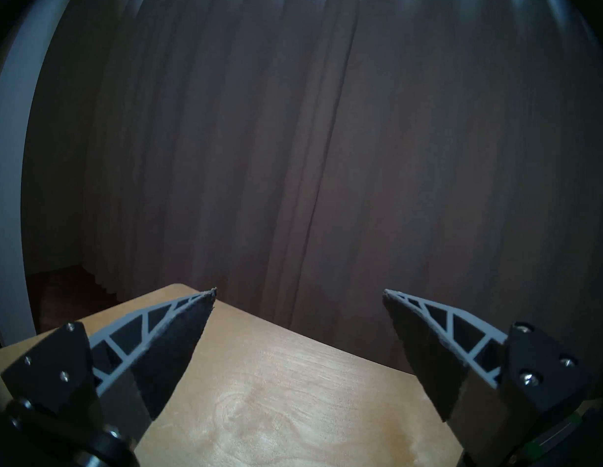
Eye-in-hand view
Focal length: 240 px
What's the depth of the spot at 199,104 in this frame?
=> 40.8 inches
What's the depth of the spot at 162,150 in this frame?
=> 44.5 inches
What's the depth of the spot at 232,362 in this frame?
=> 12.7 inches
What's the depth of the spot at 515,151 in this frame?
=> 26.1 inches
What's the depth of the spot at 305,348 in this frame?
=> 15.2 inches
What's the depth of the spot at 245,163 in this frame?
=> 39.6 inches
